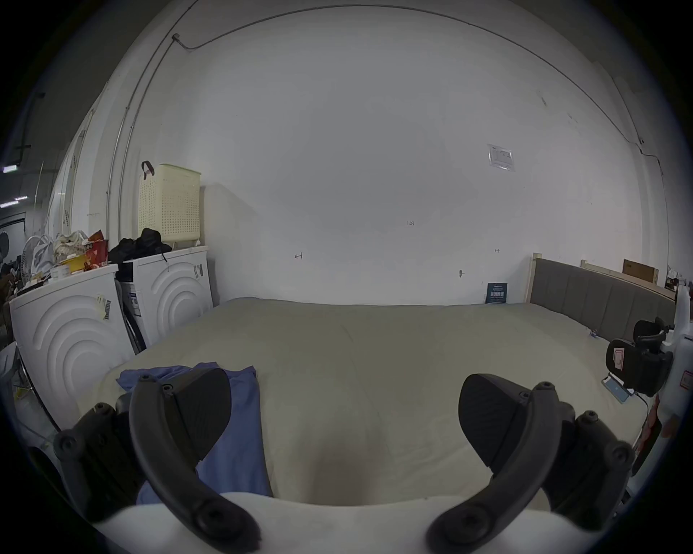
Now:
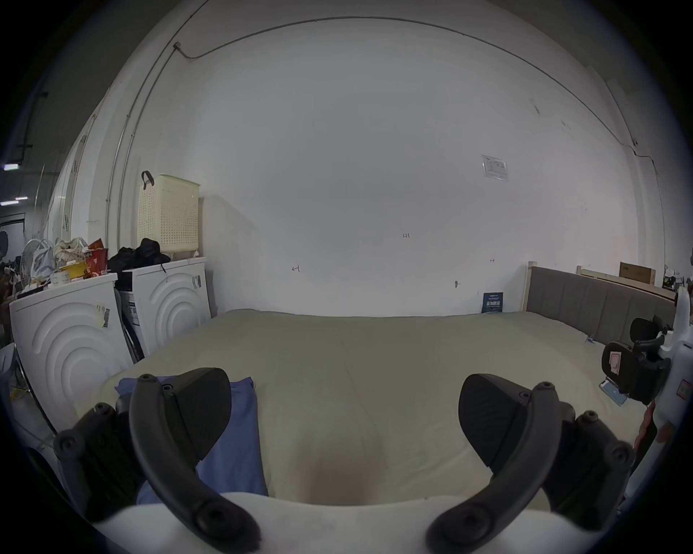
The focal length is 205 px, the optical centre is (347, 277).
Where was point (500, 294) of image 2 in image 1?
[504, 285]
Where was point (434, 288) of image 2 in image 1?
[437, 277]
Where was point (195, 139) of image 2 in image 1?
[196, 128]
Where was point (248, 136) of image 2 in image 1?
[249, 123]
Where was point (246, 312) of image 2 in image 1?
[248, 301]
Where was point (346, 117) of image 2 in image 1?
[349, 103]
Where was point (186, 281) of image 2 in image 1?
[187, 270]
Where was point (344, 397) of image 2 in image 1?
[347, 387]
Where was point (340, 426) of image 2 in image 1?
[343, 417]
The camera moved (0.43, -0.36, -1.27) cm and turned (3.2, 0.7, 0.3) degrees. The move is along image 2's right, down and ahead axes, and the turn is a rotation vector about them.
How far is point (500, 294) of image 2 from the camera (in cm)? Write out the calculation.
Same point in image 1: (504, 285)
Lens distortion: too large to triangulate
Depth by eye ≈ 114.5 cm
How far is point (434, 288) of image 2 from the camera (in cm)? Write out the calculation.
Same point in image 1: (437, 277)
Lens distortion: small
Corrected for the turn = (437, 277) rotated by (-3.2, -0.7, -0.3) degrees = (434, 288)
Parallax in x = 434 - 434 = 0 px, too small to triangulate
Depth by eye ≈ 116.6 cm
